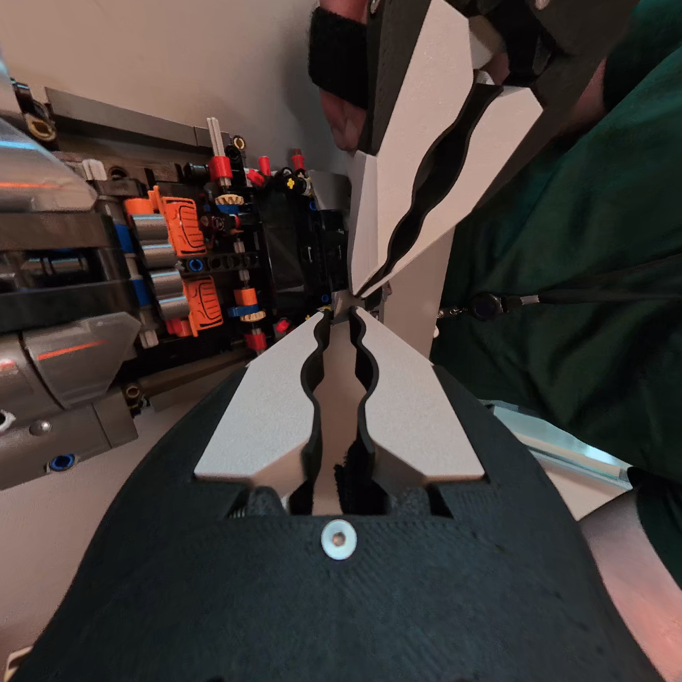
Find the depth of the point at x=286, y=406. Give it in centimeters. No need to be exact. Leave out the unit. 8
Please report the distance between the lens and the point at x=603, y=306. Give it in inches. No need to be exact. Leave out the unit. 10
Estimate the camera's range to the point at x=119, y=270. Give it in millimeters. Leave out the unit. 74
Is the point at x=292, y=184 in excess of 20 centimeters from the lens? no
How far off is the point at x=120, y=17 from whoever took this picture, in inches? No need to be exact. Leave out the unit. 5
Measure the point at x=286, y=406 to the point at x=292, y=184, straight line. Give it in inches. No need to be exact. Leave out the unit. 4
